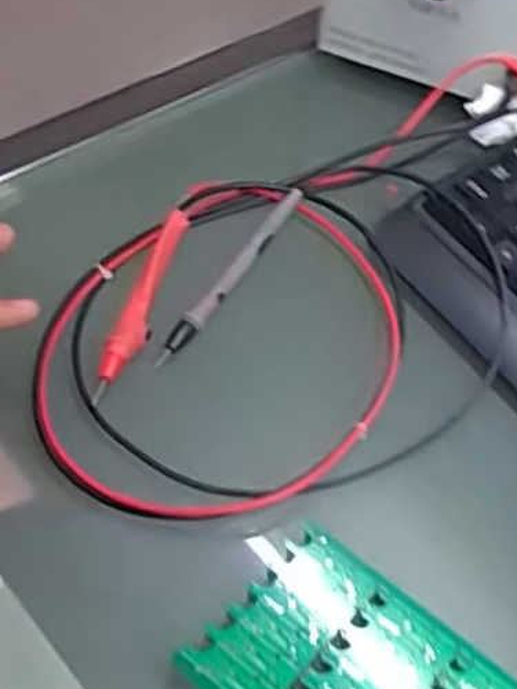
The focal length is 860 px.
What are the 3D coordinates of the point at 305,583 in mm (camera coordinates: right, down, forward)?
(21, 106, 371)

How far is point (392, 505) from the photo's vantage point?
41.1cm

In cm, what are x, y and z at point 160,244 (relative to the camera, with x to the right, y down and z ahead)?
(-5.4, -5.4, 49.4)

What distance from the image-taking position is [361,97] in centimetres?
61.8

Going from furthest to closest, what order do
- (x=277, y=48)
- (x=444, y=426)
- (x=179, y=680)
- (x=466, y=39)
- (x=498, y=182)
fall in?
(x=277, y=48), (x=466, y=39), (x=498, y=182), (x=444, y=426), (x=179, y=680)

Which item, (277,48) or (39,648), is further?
(277,48)

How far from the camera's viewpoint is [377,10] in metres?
0.588

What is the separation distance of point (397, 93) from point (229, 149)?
0.402ft

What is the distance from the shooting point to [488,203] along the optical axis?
499 millimetres

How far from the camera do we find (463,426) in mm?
435

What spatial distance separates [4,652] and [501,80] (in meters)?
0.445

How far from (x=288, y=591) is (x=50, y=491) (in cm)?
13.2

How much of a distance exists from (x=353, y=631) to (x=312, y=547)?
0.043 meters

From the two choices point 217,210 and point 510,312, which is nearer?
point 510,312

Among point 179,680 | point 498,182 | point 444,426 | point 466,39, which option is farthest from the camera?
point 466,39

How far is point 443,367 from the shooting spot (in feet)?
1.492

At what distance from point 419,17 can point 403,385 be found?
10.41 inches

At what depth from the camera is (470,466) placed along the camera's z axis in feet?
1.379

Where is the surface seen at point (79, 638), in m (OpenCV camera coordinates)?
(-0.078, 0.128, 0.369)

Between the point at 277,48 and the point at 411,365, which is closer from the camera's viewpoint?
the point at 411,365

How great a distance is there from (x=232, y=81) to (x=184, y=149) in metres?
0.060

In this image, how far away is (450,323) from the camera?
1.531 ft

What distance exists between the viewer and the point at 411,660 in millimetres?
348
